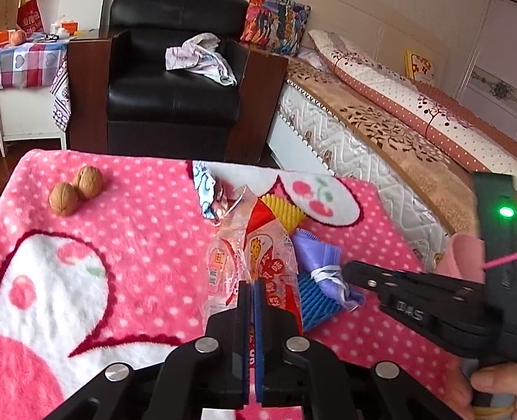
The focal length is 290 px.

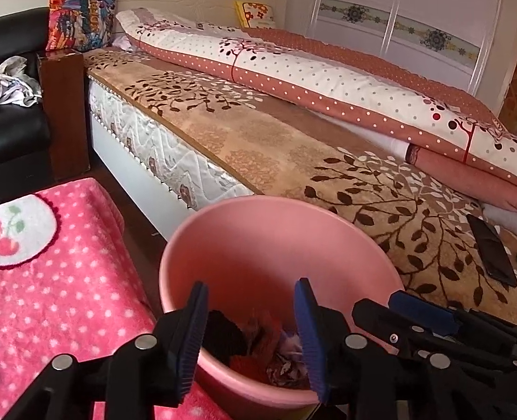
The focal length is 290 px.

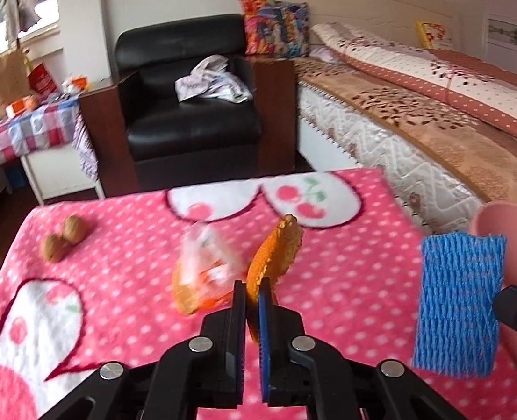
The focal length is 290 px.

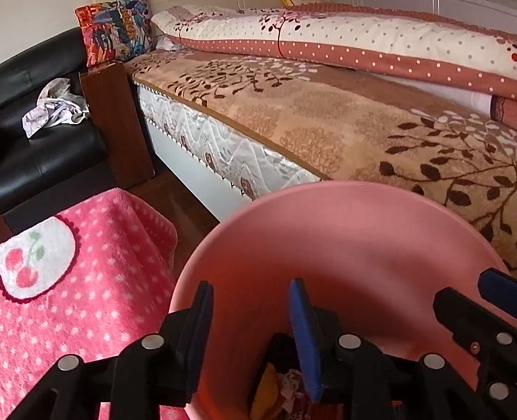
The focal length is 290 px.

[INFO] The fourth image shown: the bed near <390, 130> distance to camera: 33.7 centimeters
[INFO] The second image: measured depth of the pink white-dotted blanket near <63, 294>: 20.8 centimeters
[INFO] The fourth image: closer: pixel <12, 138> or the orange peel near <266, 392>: the orange peel near <266, 392>
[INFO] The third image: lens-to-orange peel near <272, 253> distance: 11.4 centimeters
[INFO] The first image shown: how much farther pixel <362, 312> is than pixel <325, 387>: 20.5 centimeters
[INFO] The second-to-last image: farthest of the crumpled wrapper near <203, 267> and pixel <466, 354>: the crumpled wrapper near <203, 267>
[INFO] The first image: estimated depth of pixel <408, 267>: 32.9 centimeters
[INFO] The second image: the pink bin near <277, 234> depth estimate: 34.2 centimeters
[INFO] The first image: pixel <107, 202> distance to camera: 28.6 centimeters
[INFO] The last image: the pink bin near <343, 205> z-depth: 23.4 centimeters
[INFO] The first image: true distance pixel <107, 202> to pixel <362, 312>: 29.4 centimeters
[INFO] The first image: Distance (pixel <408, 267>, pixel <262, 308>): 30.0 centimeters
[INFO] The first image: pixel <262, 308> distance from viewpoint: 10.1 centimeters
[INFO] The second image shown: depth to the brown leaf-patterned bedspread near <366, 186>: 42.2 centimeters
